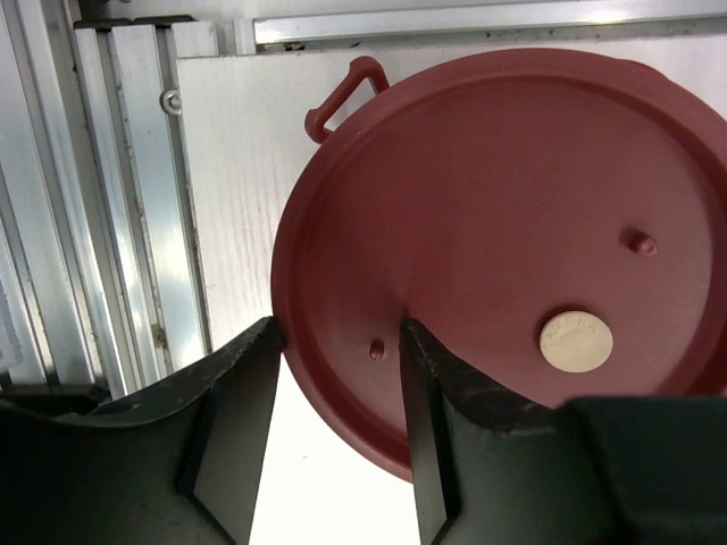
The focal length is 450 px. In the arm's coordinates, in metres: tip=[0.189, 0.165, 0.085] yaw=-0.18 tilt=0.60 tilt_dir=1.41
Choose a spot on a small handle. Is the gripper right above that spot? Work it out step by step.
Small handle: pixel (365, 67)
Spot straight below the gripper: (340, 318)
Error right in the picture ≈ 0.008 m
Error up in the picture ≈ 0.087 m
Picture right, in the arm's axes = (cos(yaw), sin(yaw)) = (cos(-0.18), sin(-0.18)) = (0.984, -0.179)
Picture up, in the arm's axes = (-sin(yaw), cos(yaw)) = (0.179, 0.984)
Move = error right · picture right + error up · picture up = 0.008 · (0.984, -0.179) + 0.087 · (0.179, 0.984) = (0.023, 0.084) m
Goal = tip + move = (0.189, 0.165) + (0.023, 0.084) = (0.212, 0.249) m
Distance to move = √(0.023² + 0.084²) = 0.087 m
Lined up (within 0.02 m)? 0.087 ≥ 0.02, so no
